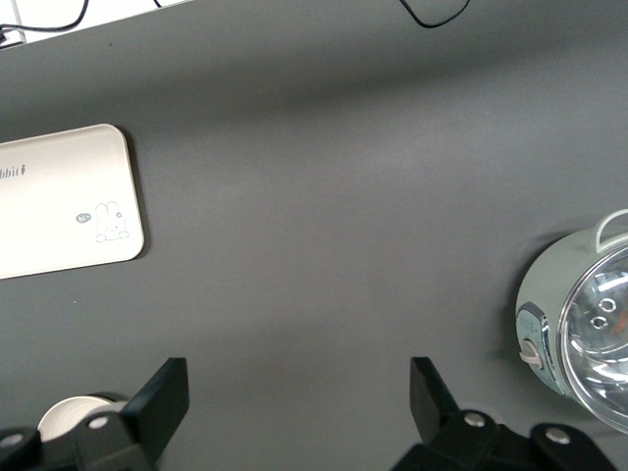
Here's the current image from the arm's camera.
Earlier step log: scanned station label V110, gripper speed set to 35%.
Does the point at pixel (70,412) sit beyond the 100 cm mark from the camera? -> no
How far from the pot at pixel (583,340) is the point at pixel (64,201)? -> around 81.8 cm
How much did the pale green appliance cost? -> I can't tell from the photo.
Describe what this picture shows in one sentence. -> A gray surface is seen from above, with a cream rounded object at the left, a pale green pot-like appliance at the right and two black gripper fingers at the bottom.
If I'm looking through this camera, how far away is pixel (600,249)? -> around 44.2 cm
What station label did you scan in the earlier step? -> V110
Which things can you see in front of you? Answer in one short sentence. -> I can see a cream-colored flat object with rounded corners, a pale green appliance with a clear lid, a small whitish round object, some dark cables and my black gripper fingers.
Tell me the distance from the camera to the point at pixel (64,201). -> around 62.9 cm
